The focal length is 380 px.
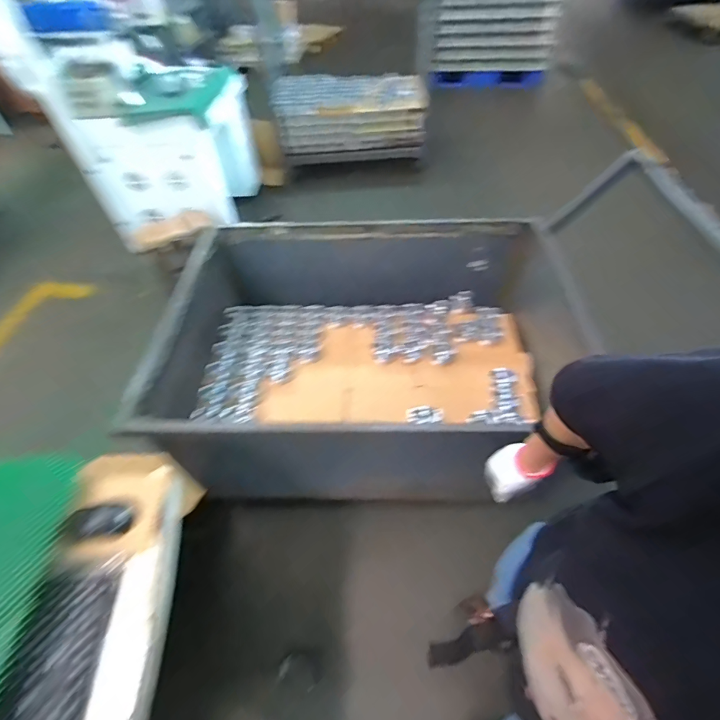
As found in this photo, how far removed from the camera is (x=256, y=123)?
244.0 cm

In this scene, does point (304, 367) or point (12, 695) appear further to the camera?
point (304, 367)

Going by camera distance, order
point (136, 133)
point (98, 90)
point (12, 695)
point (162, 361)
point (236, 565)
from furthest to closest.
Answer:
1. point (136, 133)
2. point (98, 90)
3. point (236, 565)
4. point (162, 361)
5. point (12, 695)

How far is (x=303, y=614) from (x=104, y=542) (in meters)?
0.78

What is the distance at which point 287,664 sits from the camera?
100.1 centimetres

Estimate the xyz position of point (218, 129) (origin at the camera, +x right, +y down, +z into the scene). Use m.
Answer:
(-0.770, -1.256, 2.089)

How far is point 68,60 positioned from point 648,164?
2258mm

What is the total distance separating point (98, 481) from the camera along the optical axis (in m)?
0.70

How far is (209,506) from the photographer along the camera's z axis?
1392 millimetres

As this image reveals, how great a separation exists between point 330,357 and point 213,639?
0.97 metres

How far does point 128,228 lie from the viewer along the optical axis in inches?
82.18

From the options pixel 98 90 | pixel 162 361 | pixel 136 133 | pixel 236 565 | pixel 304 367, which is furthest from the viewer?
pixel 136 133

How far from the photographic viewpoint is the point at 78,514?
0.65m

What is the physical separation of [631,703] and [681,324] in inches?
58.57

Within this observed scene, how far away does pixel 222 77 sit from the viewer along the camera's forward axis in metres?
2.16

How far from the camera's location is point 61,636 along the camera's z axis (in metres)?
0.59

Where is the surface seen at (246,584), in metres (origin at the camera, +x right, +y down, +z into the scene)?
(-0.397, 0.789, 1.346)

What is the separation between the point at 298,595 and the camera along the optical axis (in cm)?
121.6

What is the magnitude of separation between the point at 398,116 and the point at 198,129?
4.203 feet

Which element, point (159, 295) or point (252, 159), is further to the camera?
point (252, 159)

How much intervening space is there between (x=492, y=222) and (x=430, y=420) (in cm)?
68.8

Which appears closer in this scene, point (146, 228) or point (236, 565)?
point (236, 565)

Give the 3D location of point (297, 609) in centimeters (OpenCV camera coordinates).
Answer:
(-19.8, 78.8, 120.9)
